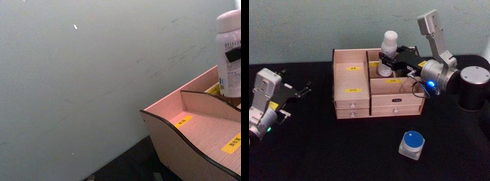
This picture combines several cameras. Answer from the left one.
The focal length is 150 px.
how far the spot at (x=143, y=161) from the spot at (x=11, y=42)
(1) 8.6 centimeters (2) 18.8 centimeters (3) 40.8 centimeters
3
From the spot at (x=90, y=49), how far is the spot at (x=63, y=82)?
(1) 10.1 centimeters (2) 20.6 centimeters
1
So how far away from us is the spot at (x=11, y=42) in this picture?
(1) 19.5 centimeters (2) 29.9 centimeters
2
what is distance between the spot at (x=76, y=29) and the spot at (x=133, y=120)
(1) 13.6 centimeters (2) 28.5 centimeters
2
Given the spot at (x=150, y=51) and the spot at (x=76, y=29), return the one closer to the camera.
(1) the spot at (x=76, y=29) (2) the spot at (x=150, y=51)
1
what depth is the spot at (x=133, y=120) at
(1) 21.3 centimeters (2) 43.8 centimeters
2
